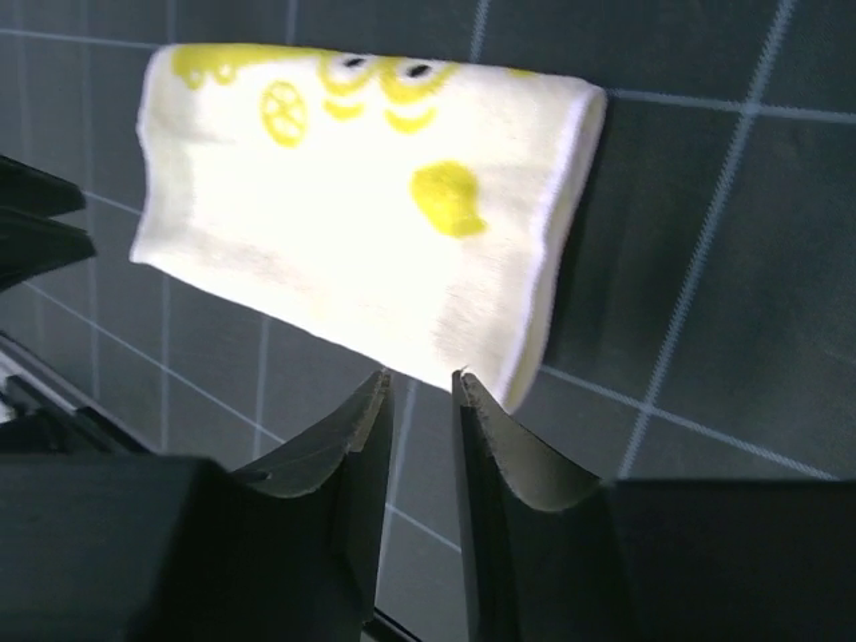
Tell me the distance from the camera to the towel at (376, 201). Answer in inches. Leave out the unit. 9.0
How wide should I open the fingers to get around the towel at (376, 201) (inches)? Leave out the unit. 5.1
